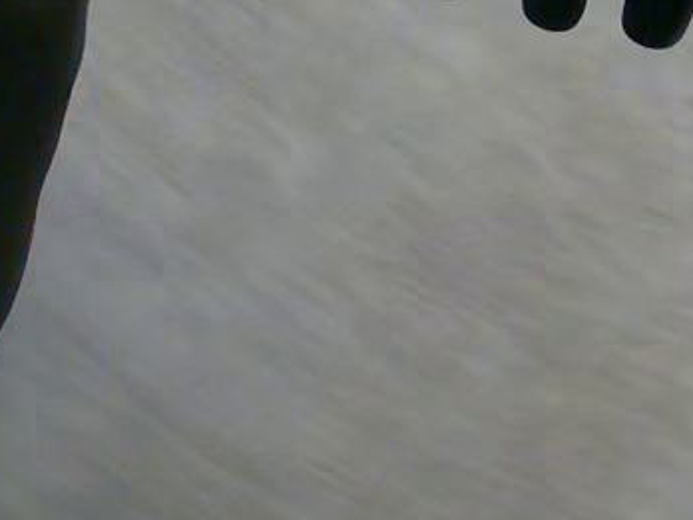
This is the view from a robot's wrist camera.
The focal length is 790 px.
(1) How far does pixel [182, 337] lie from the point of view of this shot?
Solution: 70.7 cm
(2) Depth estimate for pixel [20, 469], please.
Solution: 73.0 cm
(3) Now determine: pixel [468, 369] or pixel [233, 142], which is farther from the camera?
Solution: pixel [468, 369]
